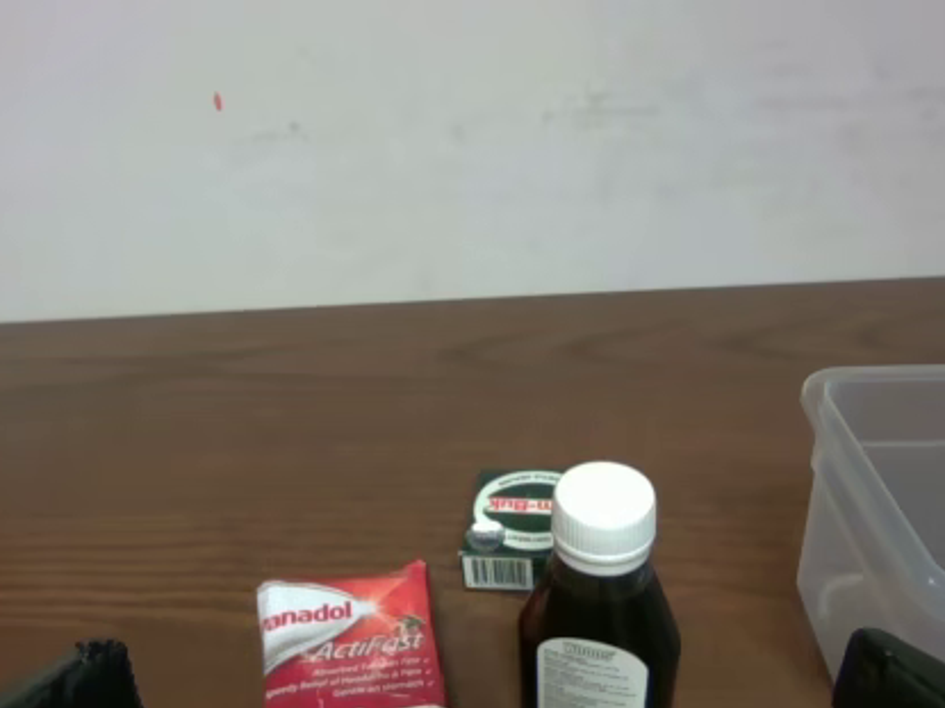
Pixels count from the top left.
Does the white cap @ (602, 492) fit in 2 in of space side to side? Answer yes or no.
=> Yes.
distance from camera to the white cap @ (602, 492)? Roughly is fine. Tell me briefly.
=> The white cap @ (602, 492) sits 0.21 m from the camera.
